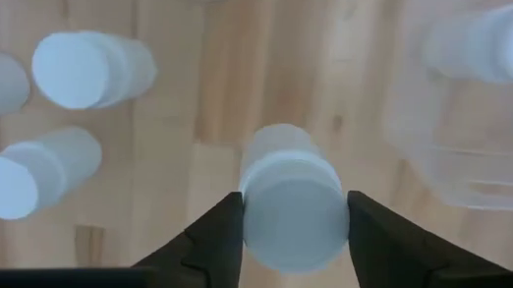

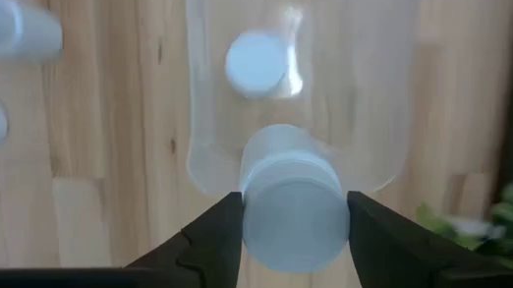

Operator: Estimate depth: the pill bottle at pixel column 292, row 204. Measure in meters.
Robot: 0.101 m
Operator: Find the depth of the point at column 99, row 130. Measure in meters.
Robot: 0.267 m
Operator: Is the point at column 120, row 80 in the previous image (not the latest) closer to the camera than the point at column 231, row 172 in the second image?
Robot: yes
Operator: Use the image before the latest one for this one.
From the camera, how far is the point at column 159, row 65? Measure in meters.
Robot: 0.221 m
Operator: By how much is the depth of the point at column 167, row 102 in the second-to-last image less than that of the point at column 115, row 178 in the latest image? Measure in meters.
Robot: 0.047 m
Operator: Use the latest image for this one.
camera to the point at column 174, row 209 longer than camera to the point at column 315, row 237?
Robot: yes
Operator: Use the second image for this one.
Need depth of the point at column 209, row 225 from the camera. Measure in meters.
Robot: 0.077 m
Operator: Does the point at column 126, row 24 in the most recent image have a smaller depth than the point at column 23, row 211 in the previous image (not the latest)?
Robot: no
